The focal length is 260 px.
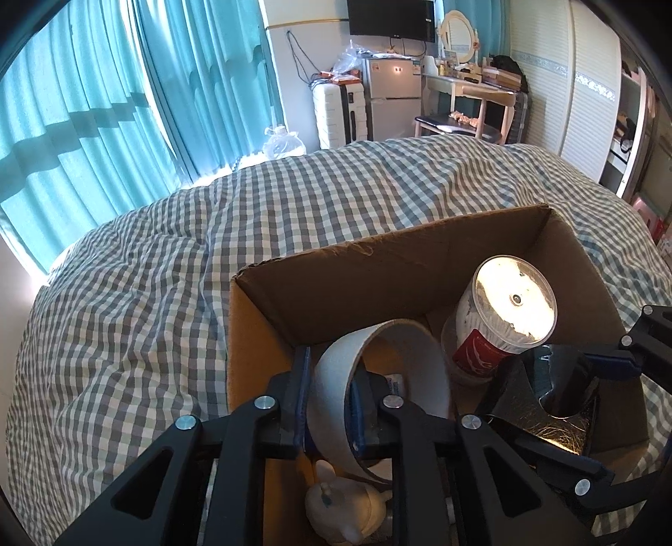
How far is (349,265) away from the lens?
0.14 m

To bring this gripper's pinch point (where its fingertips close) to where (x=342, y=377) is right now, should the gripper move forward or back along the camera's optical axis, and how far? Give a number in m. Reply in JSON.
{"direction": "back", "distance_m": 0.036}

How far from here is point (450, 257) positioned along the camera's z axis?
5.92 inches

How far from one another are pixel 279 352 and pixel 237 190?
0.29 m

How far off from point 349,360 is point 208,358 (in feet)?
0.54

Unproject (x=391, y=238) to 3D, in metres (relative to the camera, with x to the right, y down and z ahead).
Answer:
(0.035, -0.026, 0.132)

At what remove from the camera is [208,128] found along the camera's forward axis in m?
1.58

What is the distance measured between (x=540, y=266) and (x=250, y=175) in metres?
0.40

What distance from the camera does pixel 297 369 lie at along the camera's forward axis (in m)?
0.10

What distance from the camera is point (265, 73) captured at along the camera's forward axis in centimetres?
139.1

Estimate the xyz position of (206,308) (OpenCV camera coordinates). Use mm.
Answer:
(-120, 21, 241)

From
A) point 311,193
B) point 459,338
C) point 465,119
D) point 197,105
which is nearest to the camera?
point 459,338

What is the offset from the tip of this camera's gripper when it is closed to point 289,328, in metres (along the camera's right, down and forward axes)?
(-0.025, -0.007, 0.047)

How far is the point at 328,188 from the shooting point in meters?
0.33

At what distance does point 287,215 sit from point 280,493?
0.28m

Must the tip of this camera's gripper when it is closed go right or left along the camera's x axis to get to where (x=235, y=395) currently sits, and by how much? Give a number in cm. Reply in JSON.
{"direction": "left", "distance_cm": 3.8}

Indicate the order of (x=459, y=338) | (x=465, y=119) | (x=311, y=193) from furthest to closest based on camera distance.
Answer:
(x=465, y=119), (x=311, y=193), (x=459, y=338)

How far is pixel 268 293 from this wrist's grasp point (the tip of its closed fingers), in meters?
0.05

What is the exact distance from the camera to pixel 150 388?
0.18 meters

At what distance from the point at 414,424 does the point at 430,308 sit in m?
0.15

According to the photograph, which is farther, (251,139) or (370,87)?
(251,139)

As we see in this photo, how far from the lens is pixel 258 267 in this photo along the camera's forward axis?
13.0 cm

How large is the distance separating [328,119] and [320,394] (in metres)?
1.71

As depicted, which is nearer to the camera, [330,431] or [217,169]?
[330,431]

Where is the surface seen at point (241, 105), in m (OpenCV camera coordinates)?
(-0.647, -1.399, 1.542)

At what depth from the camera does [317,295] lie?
0.505ft

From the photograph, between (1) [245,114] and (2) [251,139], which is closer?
(1) [245,114]
